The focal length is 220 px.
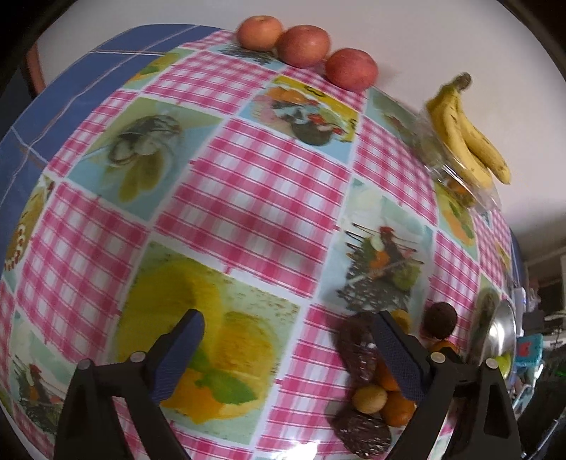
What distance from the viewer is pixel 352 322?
13.5 centimetres

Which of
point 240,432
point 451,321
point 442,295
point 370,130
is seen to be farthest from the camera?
point 370,130

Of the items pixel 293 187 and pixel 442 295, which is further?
pixel 442 295

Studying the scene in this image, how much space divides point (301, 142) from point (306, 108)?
57 millimetres

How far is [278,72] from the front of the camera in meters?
0.218

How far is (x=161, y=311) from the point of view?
120mm

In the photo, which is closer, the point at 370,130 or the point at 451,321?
the point at 451,321

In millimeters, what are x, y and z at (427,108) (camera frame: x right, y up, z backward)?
(202, 201, -213)

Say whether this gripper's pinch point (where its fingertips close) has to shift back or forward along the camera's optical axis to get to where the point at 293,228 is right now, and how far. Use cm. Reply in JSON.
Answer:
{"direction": "forward", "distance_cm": 3.2}

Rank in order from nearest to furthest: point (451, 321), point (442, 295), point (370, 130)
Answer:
1. point (451, 321)
2. point (442, 295)
3. point (370, 130)

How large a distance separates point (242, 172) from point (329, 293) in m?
0.115

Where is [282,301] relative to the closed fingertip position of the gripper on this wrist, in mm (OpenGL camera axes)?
(-3, -1, -15)

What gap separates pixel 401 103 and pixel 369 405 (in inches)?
17.83

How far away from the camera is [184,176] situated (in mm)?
147

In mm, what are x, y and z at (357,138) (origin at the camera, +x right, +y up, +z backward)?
(79, 124, -211)

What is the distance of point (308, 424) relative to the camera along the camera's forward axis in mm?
124

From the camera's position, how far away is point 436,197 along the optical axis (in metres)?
0.230

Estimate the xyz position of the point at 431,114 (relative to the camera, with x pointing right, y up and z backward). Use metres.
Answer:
(0.195, 0.180, -0.201)

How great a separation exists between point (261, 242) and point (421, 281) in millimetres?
161

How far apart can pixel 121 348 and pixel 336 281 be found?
0.165 metres

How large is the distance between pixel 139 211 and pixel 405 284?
0.765 ft

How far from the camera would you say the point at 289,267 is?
154mm

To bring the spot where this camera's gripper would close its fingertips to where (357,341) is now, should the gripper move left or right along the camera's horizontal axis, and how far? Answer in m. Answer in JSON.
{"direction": "right", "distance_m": 0.046}

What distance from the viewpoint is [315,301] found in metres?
0.153

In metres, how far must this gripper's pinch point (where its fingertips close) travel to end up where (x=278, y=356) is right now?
0.039

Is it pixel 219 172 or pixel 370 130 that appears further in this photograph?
pixel 370 130

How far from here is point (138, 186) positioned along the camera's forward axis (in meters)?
0.134
